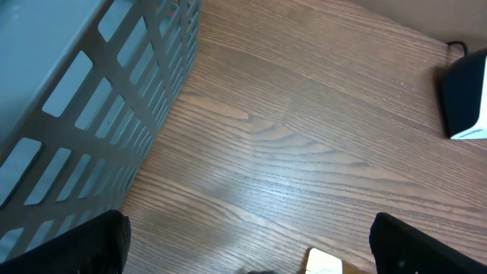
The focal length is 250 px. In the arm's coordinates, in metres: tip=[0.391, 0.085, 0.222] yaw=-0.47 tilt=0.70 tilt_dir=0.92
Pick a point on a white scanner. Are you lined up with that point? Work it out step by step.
White scanner: at (466, 99)
Going straight down, the gripper lands at: (216, 205)
Offset right in the picture ≈ 0.345 m
Offset up in the picture ≈ 0.145 m
Picture right, in the arm's axes = (cos(yaw), sin(yaw)) = (cos(-0.47), sin(-0.47)) = (0.892, -0.453)
Picture up, in the arm's axes = (-sin(yaw), cos(yaw)) = (0.453, 0.892)
Move = offset right × picture right + offset up × picture up = 0.345 × (0.892, -0.453) + 0.145 × (0.453, 0.892) = (0.373, -0.027) m
New position = tip + move = (0.391, 0.085) + (0.373, -0.027) = (0.764, 0.058) m
Length of the move = √(0.373² + (-0.027)²) = 0.374 m
Lined up (within 0.02 m)? 0.374 ≥ 0.02, so no
